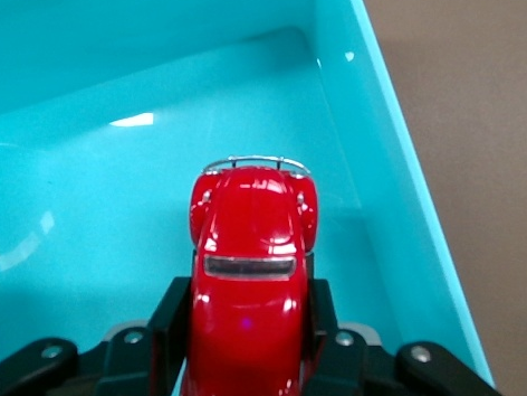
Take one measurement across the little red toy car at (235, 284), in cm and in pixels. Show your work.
Actual span ≈ 3.6 cm
Edge pixels: (193, 282), (307, 288)
Span in pixels = √((307 − 193)² + (288 − 282)²) = 114 px
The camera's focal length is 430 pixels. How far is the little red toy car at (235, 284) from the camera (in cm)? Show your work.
Depth = focal length × actual span / span in pixels = 430 × 3.6 / 114 = 13.6 cm
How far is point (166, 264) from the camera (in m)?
0.249
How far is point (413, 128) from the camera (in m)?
0.257
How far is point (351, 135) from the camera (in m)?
0.230
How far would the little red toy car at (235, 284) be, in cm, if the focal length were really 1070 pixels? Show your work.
Depth = focal length × actual span / span in pixels = 1070 × 3.6 / 114 = 33.8 cm
